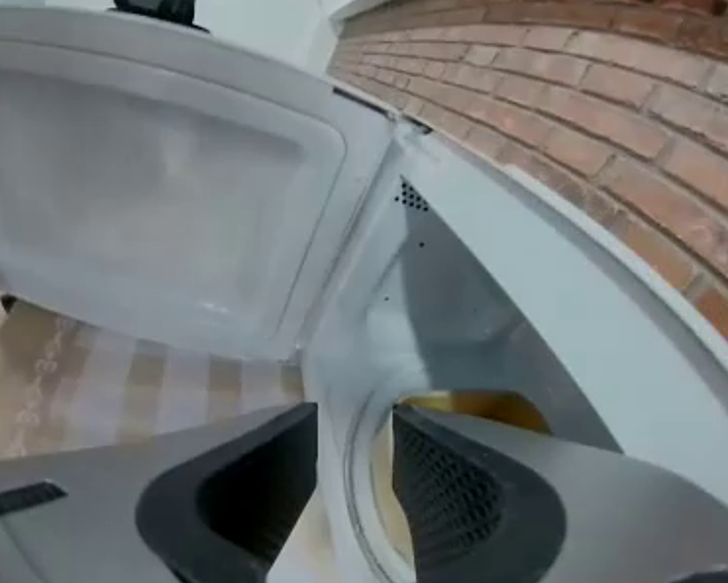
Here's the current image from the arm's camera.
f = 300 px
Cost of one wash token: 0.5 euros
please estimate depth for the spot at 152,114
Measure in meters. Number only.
0.128
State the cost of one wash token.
0.5 euros
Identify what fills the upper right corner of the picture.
It is a reddish-brown brick wall.
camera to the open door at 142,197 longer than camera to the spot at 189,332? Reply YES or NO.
NO
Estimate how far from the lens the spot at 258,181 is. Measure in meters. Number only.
0.169
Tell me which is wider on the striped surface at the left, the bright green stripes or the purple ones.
Neither; the stripes are tan and whitish.
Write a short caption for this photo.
Gripper reaching toward an open white appliance
